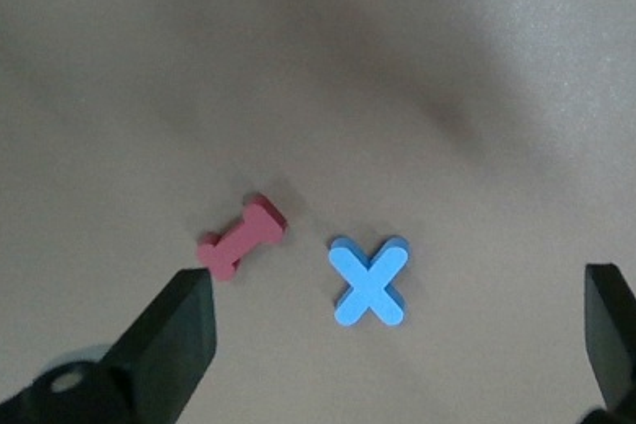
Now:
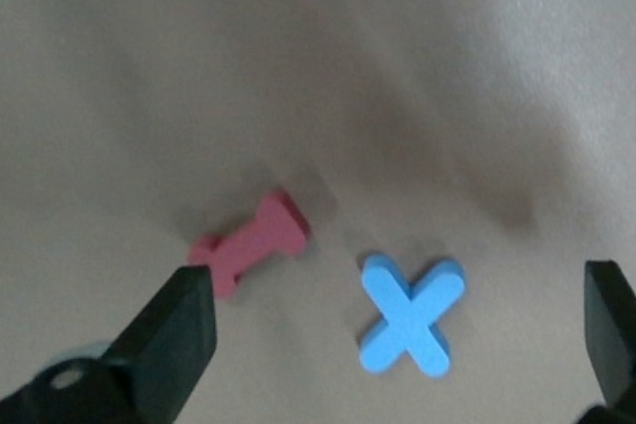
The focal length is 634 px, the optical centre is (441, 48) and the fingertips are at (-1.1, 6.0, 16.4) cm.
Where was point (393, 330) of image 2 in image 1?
[358, 293]
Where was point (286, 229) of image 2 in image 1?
[267, 225]
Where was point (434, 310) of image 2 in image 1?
[387, 275]
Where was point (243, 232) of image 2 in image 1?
[235, 230]
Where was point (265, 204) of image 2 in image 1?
[249, 208]
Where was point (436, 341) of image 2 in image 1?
[392, 299]
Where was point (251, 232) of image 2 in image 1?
[241, 230]
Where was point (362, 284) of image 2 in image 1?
[330, 261]
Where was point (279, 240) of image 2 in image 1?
[263, 234]
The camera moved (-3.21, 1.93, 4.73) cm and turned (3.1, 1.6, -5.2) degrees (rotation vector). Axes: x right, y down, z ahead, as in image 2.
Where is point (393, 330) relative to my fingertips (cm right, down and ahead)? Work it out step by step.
In image 1: (358, 293)
Lens distortion: small
Without the rotation = (358, 293) rotated by (-3.1, -1.6, 5.2) degrees = (314, 325)
Shift in x = 314 - 393 = -79 px
Pixels from centre = 314 - 441 = -127 px
Depth = (focal length × move right - pixels from centre × move ahead) / shift = (634 × (-3.21) - (-127) × 4.73) / (-79) = (-2035.14 - (-600.71)) / (-79) = -1434.43 / (-79) = 18.2 cm
Right of the camera = (x - centre x) × depth / focal length = (393 - 441) × 18.2 / 634 = -1.4 cm
Down from the camera = (y - centre y) × depth / focal length = (330 - 48) × 18.2 / 634 = 8.1 cm
From the fingertips = (right, down, depth) - fingertips = (-1.4, 8.1, 18.2) - (-1.1, 6.0, 16.4) = (-0.3, 2.1, 1.8) cm
Between the fingers? no
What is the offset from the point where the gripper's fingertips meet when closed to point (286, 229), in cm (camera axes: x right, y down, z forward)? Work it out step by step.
In image 1: (267, 225)
Lens distortion: small
Without the rotation = (267, 225) rotated by (-3.1, -1.6, 5.2) degrees = (227, 246)
Shift in x = 227 - 286 = -59 px
Pixels from centre = 227 - 441 = -214 px
Depth = (focal length × move right - pixels from centre × move ahead) / shift = (634 × (-3.21) - (-214) × 4.73) / (-59) = (-2035.14 - (-1012.22)) / (-59) = -1022.92 / (-59) = 17.3 cm
Right of the camera = (x - centre x) × depth / focal length = (286 - 441) × 17.3 / 634 = -4.2 cm
Down from the camera = (y - centre y) × depth / focal length = (229 - 48) × 17.3 / 634 = 4.9 cm
From the fingertips = (right, down, depth) - fingertips = (-4.2, 4.9, 17.3) - (-1.1, 6.0, 16.4) = (-3.1, -1.1, 0.9) cm
Between the fingers? maybe
